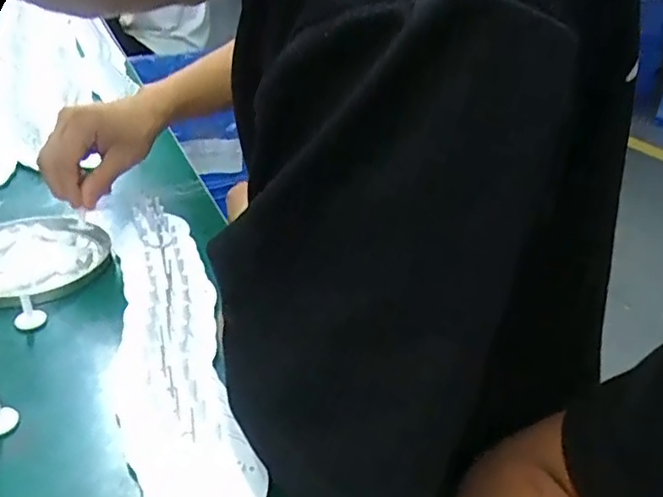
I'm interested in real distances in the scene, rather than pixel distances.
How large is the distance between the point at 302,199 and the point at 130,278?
0.25 meters

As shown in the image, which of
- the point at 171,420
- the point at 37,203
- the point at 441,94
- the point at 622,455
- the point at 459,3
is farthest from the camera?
the point at 37,203

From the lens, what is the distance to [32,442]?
0.34m

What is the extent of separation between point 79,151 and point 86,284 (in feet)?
0.35

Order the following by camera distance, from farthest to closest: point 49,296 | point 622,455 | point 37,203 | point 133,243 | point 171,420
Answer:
point 37,203 → point 133,243 → point 49,296 → point 171,420 → point 622,455

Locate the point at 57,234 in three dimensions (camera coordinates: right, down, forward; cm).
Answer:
(-24.6, -1.3, 53.7)

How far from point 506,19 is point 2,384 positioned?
1.221 ft

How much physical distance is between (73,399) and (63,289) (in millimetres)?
132

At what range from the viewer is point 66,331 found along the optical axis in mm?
431

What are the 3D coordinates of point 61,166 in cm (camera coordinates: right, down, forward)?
(-21.9, -6.6, 48.3)

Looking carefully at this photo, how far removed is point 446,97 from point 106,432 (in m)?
0.27

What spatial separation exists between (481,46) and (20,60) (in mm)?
961

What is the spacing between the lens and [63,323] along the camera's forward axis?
0.44 m

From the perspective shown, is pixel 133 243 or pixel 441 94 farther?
pixel 133 243

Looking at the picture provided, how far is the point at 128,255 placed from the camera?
1.658ft

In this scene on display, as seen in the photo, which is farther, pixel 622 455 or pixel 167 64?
pixel 167 64

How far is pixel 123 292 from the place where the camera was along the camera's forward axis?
18.42 inches

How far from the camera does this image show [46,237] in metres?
0.54

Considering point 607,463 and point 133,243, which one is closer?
point 607,463

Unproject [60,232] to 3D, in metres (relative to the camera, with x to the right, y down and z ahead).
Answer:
(-0.245, -0.014, 0.538)

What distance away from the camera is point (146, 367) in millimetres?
366

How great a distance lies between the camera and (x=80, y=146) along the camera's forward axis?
0.48 m

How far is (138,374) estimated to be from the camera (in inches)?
14.40
